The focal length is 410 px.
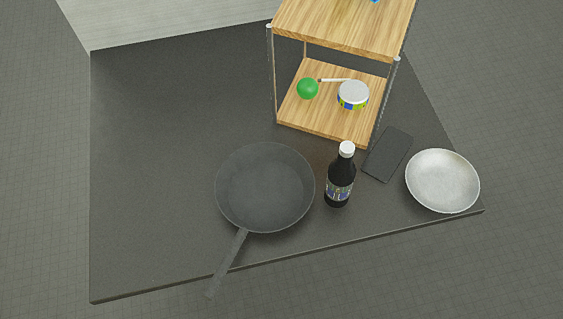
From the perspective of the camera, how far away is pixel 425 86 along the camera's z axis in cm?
232.0

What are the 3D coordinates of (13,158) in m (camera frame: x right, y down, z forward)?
(-1.393, -0.005, 2.138)

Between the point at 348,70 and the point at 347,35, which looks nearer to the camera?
the point at 347,35

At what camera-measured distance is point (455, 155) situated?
1.016m

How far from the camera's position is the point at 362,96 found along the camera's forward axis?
42.80 inches

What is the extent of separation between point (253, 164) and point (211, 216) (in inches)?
6.63

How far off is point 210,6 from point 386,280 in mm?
1313

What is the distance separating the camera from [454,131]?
2.166 meters

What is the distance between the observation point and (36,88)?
2372 millimetres

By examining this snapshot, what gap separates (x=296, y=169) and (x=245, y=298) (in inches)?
37.31

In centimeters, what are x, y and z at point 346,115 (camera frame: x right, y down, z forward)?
(17.3, -11.8, 110.0)

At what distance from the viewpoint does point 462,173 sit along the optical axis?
1.009 meters

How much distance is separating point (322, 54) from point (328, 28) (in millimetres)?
425

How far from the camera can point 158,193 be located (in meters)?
1.016

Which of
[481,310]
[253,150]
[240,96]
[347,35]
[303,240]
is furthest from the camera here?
[481,310]

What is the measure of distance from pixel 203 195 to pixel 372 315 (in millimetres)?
1070

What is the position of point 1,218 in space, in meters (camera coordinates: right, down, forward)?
(-1.342, 0.282, 1.972)

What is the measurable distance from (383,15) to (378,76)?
34.5 cm

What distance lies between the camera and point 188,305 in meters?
1.754

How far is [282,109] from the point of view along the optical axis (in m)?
1.114

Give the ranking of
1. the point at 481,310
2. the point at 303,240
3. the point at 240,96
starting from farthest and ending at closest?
the point at 481,310
the point at 240,96
the point at 303,240

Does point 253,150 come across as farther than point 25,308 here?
No

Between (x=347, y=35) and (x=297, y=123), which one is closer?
(x=347, y=35)
